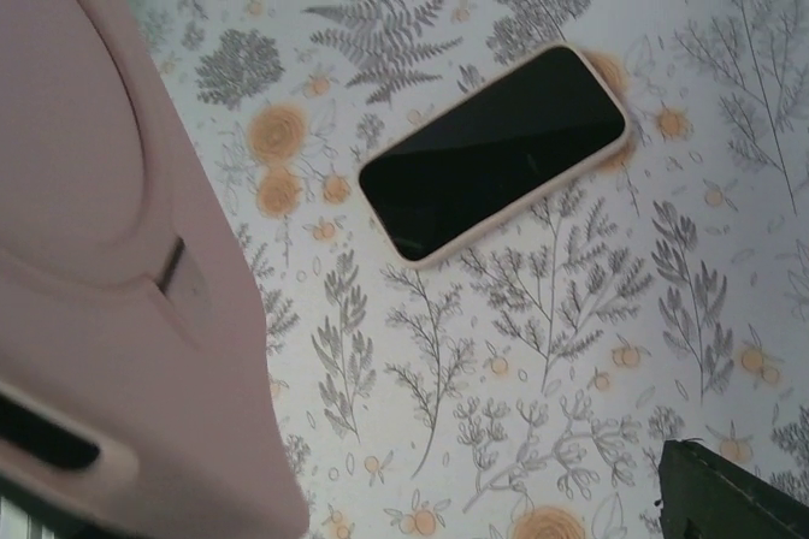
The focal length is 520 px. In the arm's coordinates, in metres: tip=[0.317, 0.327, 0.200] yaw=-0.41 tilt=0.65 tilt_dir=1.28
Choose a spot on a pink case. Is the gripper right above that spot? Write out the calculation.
Pink case: at (74, 195)
Where the gripper would land: (495, 426)
Offset right in the picture ≈ -0.047 m
Offset up in the picture ≈ 0.042 m
Picture right, in the arm's axes = (cos(yaw), sin(yaw)) = (cos(-0.41), sin(-0.41)) = (0.917, -0.399)
Picture up, in the arm's axes = (-sin(yaw), cos(yaw)) = (0.399, 0.917)
Move = offset right * picture right + offset up * picture up = -0.047 * (0.917, -0.399) + 0.042 * (0.399, 0.917) = (-0.026, 0.057) m
Goal = tip + move = (0.317, 0.327) + (-0.026, 0.057) = (0.291, 0.384) m
Length of the move = sqrt((-0.026)^2 + 0.057^2) = 0.063 m
Lined up (within 0.02 m)? 0.063 >= 0.02, so no
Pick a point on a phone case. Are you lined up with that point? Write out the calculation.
Phone case: at (595, 159)
Where the gripper would land: (495, 426)
Offset right in the picture ≈ 0.060 m
Offset up in the picture ≈ 0.144 m
Picture right, in the arm's axes = (cos(yaw), sin(yaw)) = (cos(-0.41), sin(-0.41)) = (0.917, -0.399)
Picture up, in the arm's axes = (-sin(yaw), cos(yaw)) = (0.399, 0.917)
Move = offset right * picture right + offset up * picture up = 0.060 * (0.917, -0.399) + 0.144 * (0.399, 0.917) = (0.112, 0.108) m
Goal = tip + move = (0.317, 0.327) + (0.112, 0.108) = (0.429, 0.435) m
Length of the move = sqrt(0.112^2 + 0.108^2) = 0.156 m
Lined up (within 0.02 m)? 0.156 >= 0.02, so no
